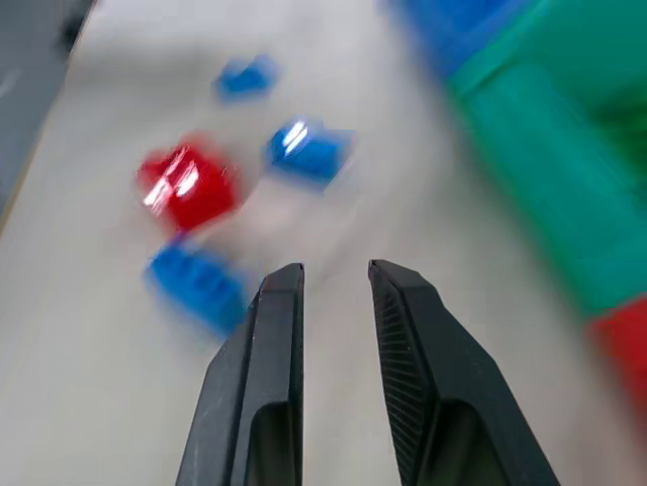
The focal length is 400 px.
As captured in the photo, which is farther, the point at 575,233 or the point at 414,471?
the point at 575,233

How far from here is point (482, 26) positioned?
0.17m

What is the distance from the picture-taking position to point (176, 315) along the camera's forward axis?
0.15 metres

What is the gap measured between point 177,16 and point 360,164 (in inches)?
9.05

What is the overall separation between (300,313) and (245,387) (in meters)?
0.02

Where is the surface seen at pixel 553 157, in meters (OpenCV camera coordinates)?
(0.079, -0.028, 0.133)

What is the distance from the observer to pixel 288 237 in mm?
171

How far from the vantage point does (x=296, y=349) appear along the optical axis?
0.213ft

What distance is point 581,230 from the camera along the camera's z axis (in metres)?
0.12

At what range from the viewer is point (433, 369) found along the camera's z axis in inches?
2.39

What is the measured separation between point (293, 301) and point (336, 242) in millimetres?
96

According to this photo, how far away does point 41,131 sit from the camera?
223mm

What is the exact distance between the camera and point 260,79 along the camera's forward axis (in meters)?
0.24

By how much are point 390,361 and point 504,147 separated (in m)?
0.11

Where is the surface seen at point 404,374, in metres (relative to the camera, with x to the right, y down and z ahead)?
(0.015, 0.023, 0.068)

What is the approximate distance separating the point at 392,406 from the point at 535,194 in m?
0.10

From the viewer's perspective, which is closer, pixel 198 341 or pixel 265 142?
pixel 198 341

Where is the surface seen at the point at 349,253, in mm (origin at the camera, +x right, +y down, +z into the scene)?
(13, 5, 164)

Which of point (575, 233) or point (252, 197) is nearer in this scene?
point (575, 233)

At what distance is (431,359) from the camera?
0.204 ft

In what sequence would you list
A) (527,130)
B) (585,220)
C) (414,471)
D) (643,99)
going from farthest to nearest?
(643,99) → (527,130) → (585,220) → (414,471)

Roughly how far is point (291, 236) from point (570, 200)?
0.338ft

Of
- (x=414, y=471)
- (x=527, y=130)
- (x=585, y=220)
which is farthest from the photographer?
(x=527, y=130)
